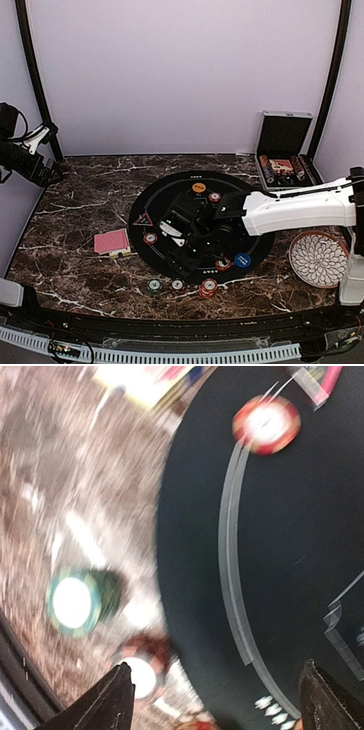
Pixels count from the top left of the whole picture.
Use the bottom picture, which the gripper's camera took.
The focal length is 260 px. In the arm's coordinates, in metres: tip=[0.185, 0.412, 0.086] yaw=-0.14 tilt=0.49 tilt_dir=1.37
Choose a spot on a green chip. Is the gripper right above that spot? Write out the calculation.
Green chip: pixel (73, 601)
Going straight down, the gripper lands at: (214, 632)
Gap right in the picture ~ -0.084 m
Gap up in the picture ~ 0.023 m
Picture right, in the arm's axes = (cos(yaw), sin(yaw)) = (cos(-0.14), sin(-0.14)) = (0.990, -0.140)
Picture up, in the arm's axes = (-sin(yaw), cos(yaw)) = (0.140, 0.990)
Move = gap right * picture right + gap up * picture up = -0.084 * (0.990, -0.140) + 0.023 * (0.140, 0.990) = (-0.080, 0.035) m
New position = tip + move = (0.185, 0.412) + (-0.080, 0.035) = (0.105, 0.447) m
Distance to move = sqrt((-0.080)**2 + 0.035**2) = 0.087 m
Lined up (within 0.02 m)? 0.087 >= 0.02, so no
